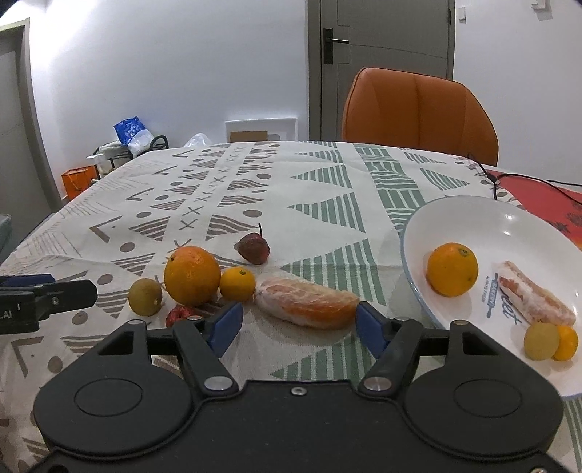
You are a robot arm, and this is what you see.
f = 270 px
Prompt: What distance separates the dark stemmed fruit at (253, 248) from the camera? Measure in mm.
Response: Somewhere near 205 mm.

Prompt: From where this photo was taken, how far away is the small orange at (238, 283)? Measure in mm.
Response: 173 mm.

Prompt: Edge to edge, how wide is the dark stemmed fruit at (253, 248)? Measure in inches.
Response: 0.9 in or so.

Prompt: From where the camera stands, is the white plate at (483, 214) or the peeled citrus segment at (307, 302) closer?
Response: The peeled citrus segment is in front.

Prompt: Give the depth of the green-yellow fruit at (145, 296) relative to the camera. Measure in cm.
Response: The green-yellow fruit at (145, 296) sits about 16.1 cm away.

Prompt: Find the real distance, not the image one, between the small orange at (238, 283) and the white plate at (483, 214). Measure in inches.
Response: That's roughly 8.9 in.

